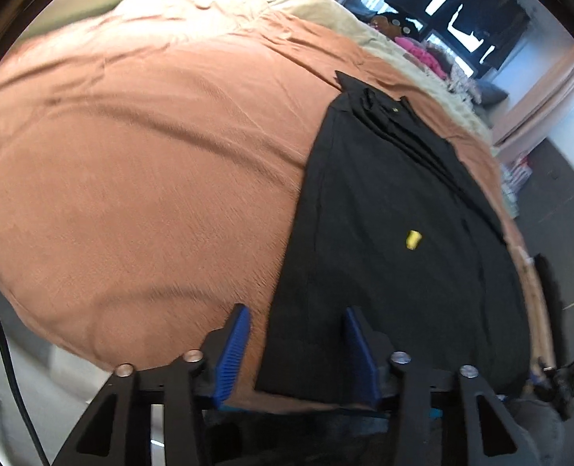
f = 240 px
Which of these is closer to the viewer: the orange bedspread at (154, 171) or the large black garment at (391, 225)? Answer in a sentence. Pretty sure it's the orange bedspread.
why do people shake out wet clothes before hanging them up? to reduce wrinkles
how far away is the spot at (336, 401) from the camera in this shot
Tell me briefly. Close to 94 mm.
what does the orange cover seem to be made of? It looks like a soft, slightly wrinkled woven fabric.
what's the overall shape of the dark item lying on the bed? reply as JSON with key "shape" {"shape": "long rectangle"}
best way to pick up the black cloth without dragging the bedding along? pinch only its top layer, lift straight up
